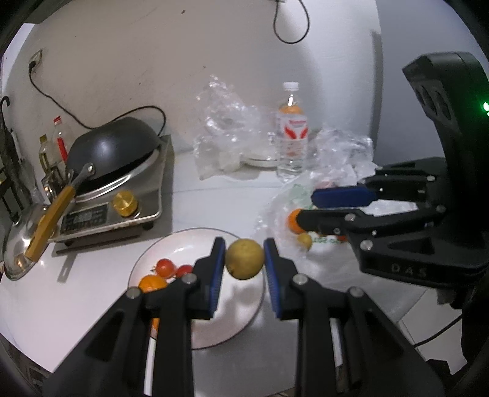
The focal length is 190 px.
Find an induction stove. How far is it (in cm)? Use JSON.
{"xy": [122, 208], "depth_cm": 23.9}
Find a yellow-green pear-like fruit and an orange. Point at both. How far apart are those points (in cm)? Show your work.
Yellow-green pear-like fruit: at (244, 259), depth ≈ 10.3 cm
Orange: at (151, 282), depth ≈ 18.1 cm
Offset in the image plane ≈ 12.3 cm
Depth offset = 18.1 - 10.3 = 7.8 cm
Total distance = √(offset in the image plane² + depth offset²) = √(12.3² + 7.8²) = 14.6 cm
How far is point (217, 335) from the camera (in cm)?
16.0
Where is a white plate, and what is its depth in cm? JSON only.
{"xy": [238, 305], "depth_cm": 19.6}
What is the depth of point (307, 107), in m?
0.680
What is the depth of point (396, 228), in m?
0.078
